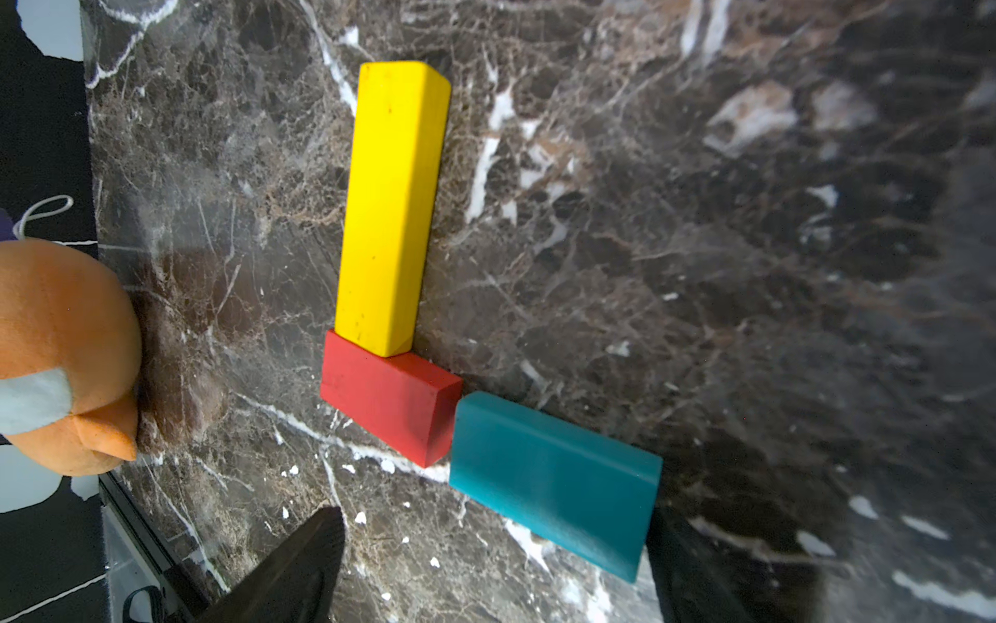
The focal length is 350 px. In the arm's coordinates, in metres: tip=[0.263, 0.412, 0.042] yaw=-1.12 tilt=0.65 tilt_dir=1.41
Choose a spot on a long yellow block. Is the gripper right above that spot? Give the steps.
Long yellow block: pixel (391, 206)
Going straight down, the gripper lands at: (510, 502)
Offset right in the picture ≈ -0.046 m
Offset up in the picture ≈ 0.083 m
Picture right, in the arm's axes = (cos(yaw), sin(yaw)) = (cos(-1.12), sin(-1.12)) = (0.436, -0.900)
Picture up, in the arm's axes = (-sin(yaw), cos(yaw)) = (0.900, 0.436)
Move = offset right × picture right + offset up × picture up = -0.046 × (0.436, -0.900) + 0.083 × (0.900, 0.436) = (0.055, 0.078) m
New position = tip + move = (0.263, 0.412) + (0.055, 0.078) = (0.318, 0.490) m
Distance to move = √(0.055² + 0.078²) = 0.095 m
Lined up (within 0.02 m)? 0.095 ≥ 0.02, so no
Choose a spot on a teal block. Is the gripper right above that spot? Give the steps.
Teal block: pixel (555, 481)
Going straight down, the gripper lands at: (510, 502)
Offset right in the picture ≈ 0.014 m
Offset up in the picture ≈ 0.010 m
Picture right, in the arm's axes = (cos(yaw), sin(yaw)) = (cos(-1.12), sin(-1.12)) = (0.436, -0.900)
Picture up, in the arm's axes = (-sin(yaw), cos(yaw)) = (0.900, 0.436)
Move = offset right × picture right + offset up × picture up = 0.014 × (0.436, -0.900) + 0.010 × (0.900, 0.436) = (0.015, -0.008) m
New position = tip + move = (0.263, 0.412) + (0.015, -0.008) = (0.278, 0.404) m
Distance to move = √(0.015² + (-0.008)²) = 0.017 m
Lined up (within 0.02 m)? 0.017 < 0.02, so yes
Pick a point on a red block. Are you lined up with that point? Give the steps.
Red block: pixel (388, 395)
Going straight down, the gripper lands at: (510, 502)
Offset right in the picture ≈ -0.050 m
Offset up in the picture ≈ 0.022 m
Picture right, in the arm's axes = (cos(yaw), sin(yaw)) = (cos(-1.12), sin(-1.12)) = (0.436, -0.900)
Picture up, in the arm's axes = (-sin(yaw), cos(yaw)) = (0.900, 0.436)
Move = offset right × picture right + offset up × picture up = -0.050 × (0.436, -0.900) + 0.022 × (0.900, 0.436) = (-0.002, 0.055) m
New position = tip + move = (0.263, 0.412) + (-0.002, 0.055) = (0.261, 0.467) m
Distance to move = √((-0.002)² + 0.055²) = 0.055 m
Lined up (within 0.02 m)? 0.055 ≥ 0.02, so no
